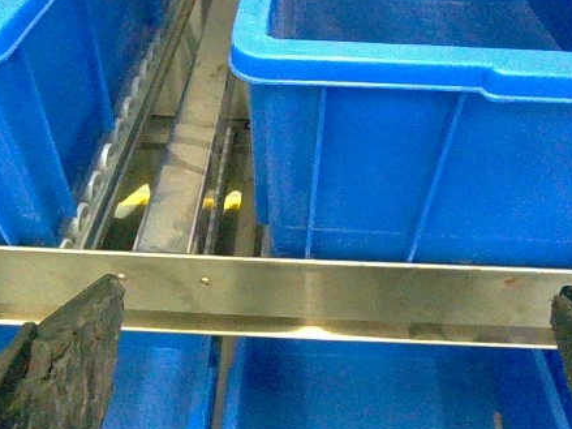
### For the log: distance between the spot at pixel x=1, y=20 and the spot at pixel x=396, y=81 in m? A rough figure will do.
0.19 m

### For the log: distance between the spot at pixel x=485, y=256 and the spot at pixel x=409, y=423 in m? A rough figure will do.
0.57 m

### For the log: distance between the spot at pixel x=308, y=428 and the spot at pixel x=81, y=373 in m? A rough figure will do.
0.78 m

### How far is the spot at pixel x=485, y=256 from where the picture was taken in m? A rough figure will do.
0.33 m

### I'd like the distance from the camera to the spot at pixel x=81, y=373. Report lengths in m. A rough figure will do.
0.08 m

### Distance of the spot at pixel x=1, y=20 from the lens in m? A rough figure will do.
0.24 m

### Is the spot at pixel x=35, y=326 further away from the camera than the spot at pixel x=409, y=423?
no

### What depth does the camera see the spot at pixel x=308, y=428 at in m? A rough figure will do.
0.80 m

